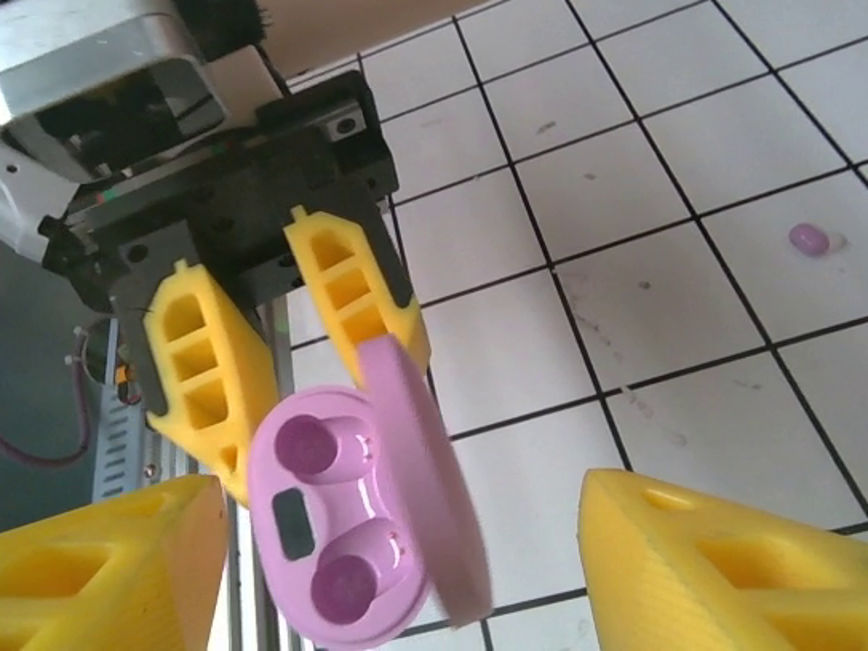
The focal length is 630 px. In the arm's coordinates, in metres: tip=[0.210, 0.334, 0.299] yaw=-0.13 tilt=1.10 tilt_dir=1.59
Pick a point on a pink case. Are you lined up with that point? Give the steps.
Pink case: pixel (386, 531)
Where the gripper would land, going straight down: (451, 552)
Offset right in the picture ~ -0.019 m
Offset up in the picture ~ 0.009 m
Picture right, in the arm's axes = (cos(yaw), sin(yaw)) = (cos(-0.13), sin(-0.13)) = (0.992, -0.130)
Picture up, in the arm's axes = (-sin(yaw), cos(yaw)) = (0.130, 0.992)
Move = offset right * picture right + offset up * picture up = -0.019 * (0.992, -0.130) + 0.009 * (0.130, 0.992) = (-0.018, 0.011) m
New position = tip + move = (0.210, 0.334) + (-0.018, 0.011) = (0.192, 0.345) m
Length of the move = sqrt((-0.018)**2 + 0.011**2) = 0.021 m
Lined up (within 0.02 m)? 0.021 >= 0.02, so no
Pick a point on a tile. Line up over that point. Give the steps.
Tile: pixel (656, 306)
Where the gripper would land, going straight down: (451, 552)
Offset right in the picture ~ 0.088 m
Offset up in the picture ~ 0.187 m
Picture right, in the arm's axes = (cos(yaw), sin(yaw)) = (cos(-0.13), sin(-0.13)) = (0.992, -0.130)
Picture up, in the arm's axes = (-sin(yaw), cos(yaw)) = (0.130, 0.992)
Move = offset right * picture right + offset up * picture up = 0.088 * (0.992, -0.130) + 0.187 * (0.130, 0.992) = (0.112, 0.174) m
New position = tip + move = (0.210, 0.334) + (0.112, 0.174) = (0.322, 0.508) m
Length of the move = sqrt(0.112**2 + 0.174**2) = 0.207 m
Lined up already (within 0.02 m)? 0.207 >= 0.02, so no
